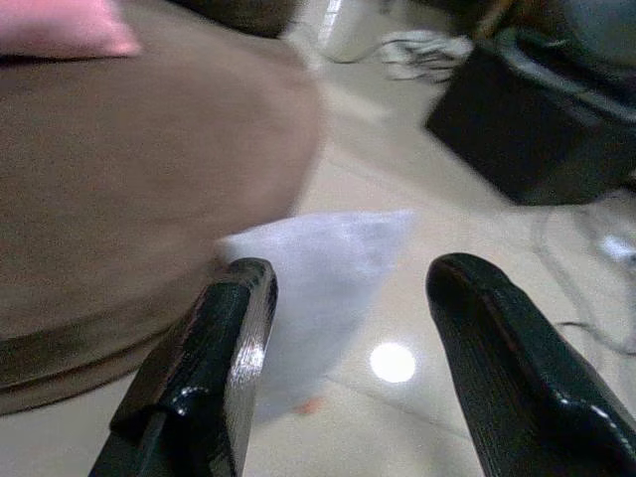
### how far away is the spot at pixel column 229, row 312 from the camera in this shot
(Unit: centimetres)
6.9cm

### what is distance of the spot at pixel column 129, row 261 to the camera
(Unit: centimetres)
38.4cm

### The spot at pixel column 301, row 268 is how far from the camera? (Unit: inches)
17.5in

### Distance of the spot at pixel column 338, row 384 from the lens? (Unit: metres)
0.763m

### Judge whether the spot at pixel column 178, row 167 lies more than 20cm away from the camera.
yes

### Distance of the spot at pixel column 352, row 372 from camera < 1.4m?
yes

